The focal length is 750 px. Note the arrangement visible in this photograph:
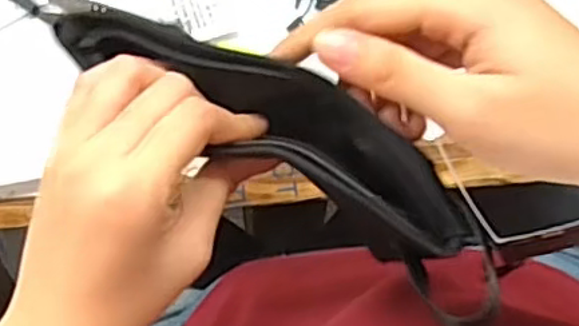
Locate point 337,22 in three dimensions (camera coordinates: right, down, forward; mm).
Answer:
(17, -52, 278)

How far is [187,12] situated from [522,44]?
231 mm

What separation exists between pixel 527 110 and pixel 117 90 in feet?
0.48

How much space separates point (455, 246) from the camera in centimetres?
27.8

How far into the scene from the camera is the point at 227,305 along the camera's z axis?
406mm

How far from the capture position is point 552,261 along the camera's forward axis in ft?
1.66

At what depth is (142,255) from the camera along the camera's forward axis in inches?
10.65

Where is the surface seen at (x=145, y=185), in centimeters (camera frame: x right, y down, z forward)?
(-5.1, 0.8, 25.9)

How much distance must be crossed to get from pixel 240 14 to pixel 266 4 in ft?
0.05

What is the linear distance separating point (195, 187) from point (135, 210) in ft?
0.15

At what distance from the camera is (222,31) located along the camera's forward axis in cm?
44.0

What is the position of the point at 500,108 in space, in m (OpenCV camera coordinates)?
(0.069, -0.018, 0.259)

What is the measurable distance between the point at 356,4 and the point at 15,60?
0.27 metres

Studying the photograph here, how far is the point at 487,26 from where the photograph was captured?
0.863 feet

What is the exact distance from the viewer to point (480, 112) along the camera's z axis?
26.0cm

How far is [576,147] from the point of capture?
0.26 meters

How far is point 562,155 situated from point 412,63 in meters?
0.06

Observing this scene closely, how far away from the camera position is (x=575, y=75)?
0.26m
